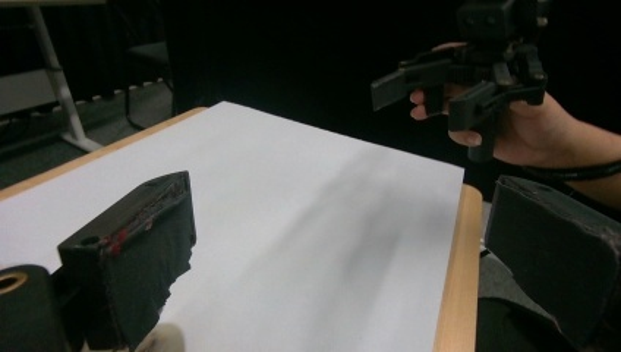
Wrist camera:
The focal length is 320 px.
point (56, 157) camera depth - 157.2 cm
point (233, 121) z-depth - 62.1 cm
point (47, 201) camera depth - 38.8 cm
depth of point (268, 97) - 142.1 cm
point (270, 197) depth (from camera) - 43.3 cm
